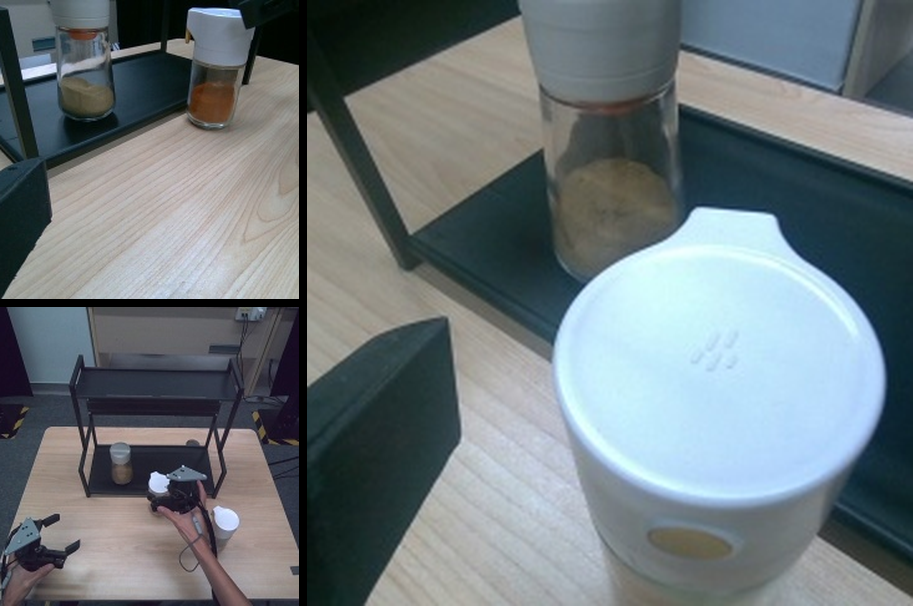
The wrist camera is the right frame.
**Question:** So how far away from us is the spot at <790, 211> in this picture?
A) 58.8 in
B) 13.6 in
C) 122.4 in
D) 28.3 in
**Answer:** B)

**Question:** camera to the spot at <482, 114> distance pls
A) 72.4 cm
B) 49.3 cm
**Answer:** B)

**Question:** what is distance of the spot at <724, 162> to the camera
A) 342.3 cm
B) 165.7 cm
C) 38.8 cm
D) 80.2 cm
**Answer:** C)

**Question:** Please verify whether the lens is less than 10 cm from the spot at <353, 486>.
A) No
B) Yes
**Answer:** B)

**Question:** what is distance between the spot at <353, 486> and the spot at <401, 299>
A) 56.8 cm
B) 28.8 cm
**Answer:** B)

